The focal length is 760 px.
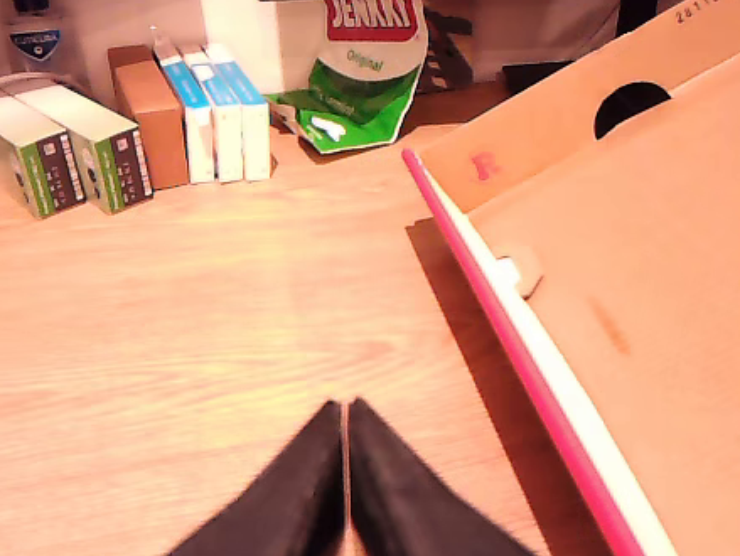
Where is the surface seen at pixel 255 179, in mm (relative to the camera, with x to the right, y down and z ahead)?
(-75, -65, 495)

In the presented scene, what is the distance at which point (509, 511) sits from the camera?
269mm

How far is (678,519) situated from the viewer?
0.236m

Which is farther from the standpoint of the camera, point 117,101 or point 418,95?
point 418,95

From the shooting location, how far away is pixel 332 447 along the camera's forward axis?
11.1 cm

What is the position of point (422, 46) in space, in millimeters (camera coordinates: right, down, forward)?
(36, -160, 525)

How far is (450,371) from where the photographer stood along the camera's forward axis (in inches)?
13.03

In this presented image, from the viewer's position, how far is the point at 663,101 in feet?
1.285

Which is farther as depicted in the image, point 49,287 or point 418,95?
point 418,95

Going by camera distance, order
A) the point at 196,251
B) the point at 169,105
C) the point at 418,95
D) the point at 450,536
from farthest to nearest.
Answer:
the point at 418,95 → the point at 169,105 → the point at 196,251 → the point at 450,536

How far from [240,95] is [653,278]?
0.288 metres

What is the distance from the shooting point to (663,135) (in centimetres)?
37.0

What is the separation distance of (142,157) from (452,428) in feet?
0.881

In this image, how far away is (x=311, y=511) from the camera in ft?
0.305

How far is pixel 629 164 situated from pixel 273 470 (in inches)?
12.14

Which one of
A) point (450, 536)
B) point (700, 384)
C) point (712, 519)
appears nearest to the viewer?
point (450, 536)

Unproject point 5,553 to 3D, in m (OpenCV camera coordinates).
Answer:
(-0.125, 0.095, 0.259)

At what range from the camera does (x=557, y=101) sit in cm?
39.2

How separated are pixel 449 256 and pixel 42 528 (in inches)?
9.24

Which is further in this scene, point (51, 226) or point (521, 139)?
point (51, 226)

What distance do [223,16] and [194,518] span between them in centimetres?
42.0

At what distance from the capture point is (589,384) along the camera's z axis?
28.8 centimetres

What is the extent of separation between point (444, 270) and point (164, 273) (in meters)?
0.149
